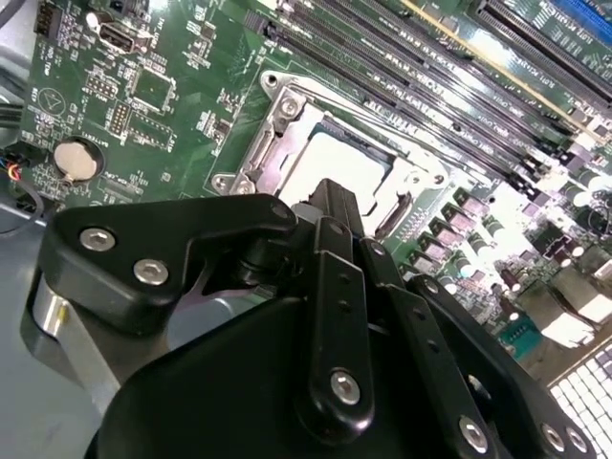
3D dist point 286,143 to point 401,190:
6.3 cm
point 46,142 distance from viewpoint:
18.5 cm
point 278,271 camera range:
11.5 cm
shallower of point 382,397 and point 212,138:
point 382,397
